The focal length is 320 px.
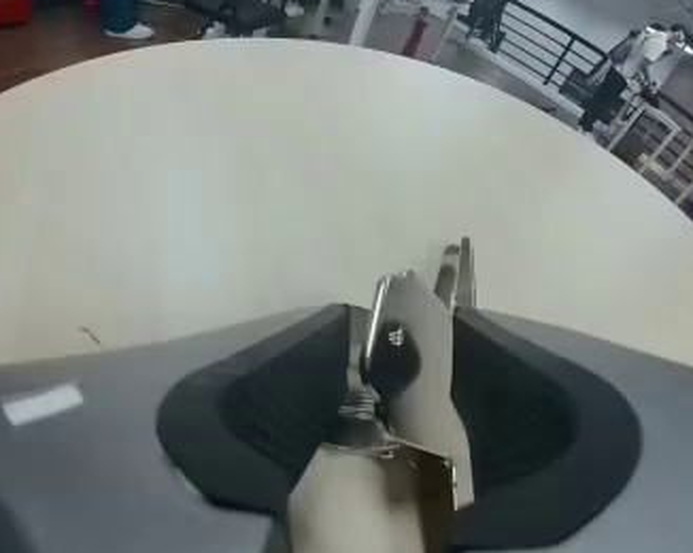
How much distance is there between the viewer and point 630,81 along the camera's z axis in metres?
1.829

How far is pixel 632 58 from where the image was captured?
161.8 cm

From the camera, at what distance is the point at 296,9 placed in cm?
177.5

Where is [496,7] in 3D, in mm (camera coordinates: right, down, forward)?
(1571, -2807, 2332)

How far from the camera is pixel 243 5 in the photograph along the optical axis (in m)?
0.901

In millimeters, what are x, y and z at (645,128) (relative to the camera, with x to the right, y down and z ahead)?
(3030, -1266, 2133)

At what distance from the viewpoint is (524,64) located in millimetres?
2671

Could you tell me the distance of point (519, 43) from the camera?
253.2cm

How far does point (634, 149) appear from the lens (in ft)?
7.566

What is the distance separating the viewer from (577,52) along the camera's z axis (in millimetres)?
2277

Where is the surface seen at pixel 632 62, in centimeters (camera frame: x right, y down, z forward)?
(249.3, -167.3, 164.5)

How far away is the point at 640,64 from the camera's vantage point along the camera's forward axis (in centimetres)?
161.5
